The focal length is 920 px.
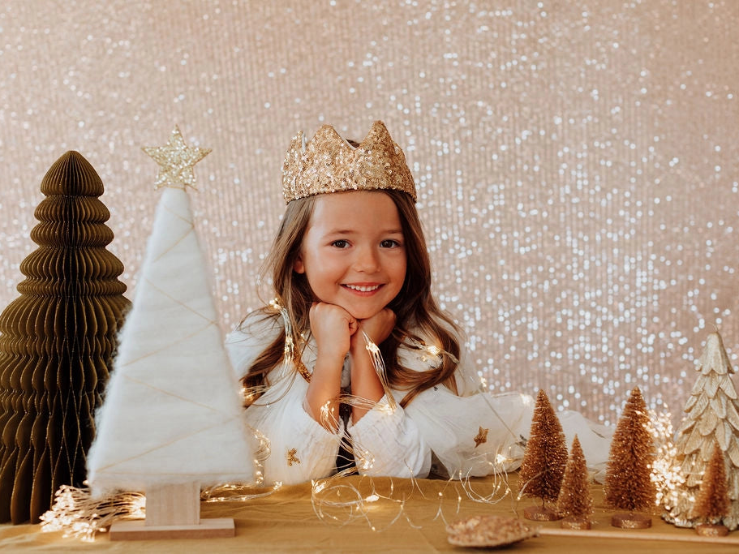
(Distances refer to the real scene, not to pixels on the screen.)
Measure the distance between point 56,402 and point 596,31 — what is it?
5.46 feet

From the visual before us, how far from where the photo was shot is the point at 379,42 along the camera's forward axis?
2318 mm

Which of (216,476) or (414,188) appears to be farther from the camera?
(414,188)

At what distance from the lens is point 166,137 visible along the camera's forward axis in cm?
230

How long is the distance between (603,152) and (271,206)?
2.80 feet

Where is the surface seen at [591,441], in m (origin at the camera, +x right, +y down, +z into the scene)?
(0.43, 0.32, 1.78)

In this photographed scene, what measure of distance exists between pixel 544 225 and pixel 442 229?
0.86 feet

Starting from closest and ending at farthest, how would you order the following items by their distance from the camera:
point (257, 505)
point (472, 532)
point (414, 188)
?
point (472, 532), point (257, 505), point (414, 188)

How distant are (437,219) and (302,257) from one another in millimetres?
720

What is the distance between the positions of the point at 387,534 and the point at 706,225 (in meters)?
1.44

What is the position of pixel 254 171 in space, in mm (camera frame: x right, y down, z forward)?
(-290, -266, 2306)

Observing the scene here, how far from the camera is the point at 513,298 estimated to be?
232 cm

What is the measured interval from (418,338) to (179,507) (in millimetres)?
612

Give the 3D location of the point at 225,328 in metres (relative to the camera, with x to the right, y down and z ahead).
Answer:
(-0.36, 0.13, 2.29)

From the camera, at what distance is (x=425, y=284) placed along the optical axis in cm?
172

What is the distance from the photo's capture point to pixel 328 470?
1.54 meters

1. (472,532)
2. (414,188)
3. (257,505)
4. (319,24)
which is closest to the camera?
(472,532)

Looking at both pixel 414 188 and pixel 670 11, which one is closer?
pixel 414 188

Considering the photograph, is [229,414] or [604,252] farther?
[604,252]

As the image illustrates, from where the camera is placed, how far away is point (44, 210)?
133 centimetres

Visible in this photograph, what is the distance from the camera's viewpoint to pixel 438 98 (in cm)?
233

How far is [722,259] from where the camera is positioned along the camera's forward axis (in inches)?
91.2

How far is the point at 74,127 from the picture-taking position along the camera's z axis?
2263 mm
